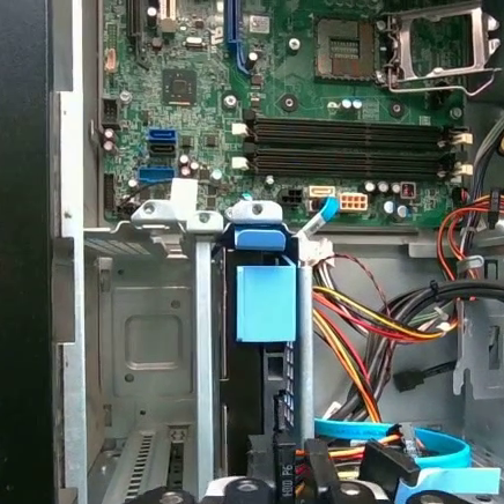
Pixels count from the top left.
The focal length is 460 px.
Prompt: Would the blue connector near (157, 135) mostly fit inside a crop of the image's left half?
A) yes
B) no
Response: A)

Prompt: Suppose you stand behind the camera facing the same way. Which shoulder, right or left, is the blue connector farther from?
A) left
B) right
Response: B)

